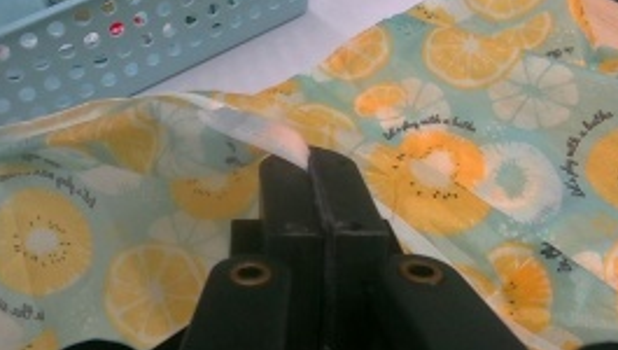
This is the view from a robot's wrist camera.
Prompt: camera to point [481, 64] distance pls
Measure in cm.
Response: 29.8 centimetres.

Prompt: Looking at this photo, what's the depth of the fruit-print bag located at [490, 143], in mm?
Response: 283 millimetres.

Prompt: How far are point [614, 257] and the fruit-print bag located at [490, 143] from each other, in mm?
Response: 78 millimetres.

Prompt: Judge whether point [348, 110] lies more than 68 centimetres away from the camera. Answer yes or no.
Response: No.

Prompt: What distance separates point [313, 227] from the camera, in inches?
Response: 3.3 inches.

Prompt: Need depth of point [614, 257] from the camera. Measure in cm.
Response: 24.7 centimetres.

